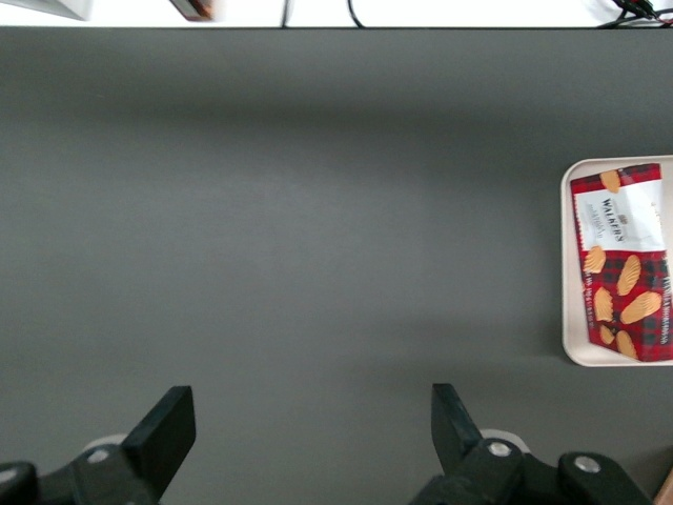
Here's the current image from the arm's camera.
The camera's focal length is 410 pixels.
> Point to the tray, then give the depth in centimeters.
<569, 264>, 53cm
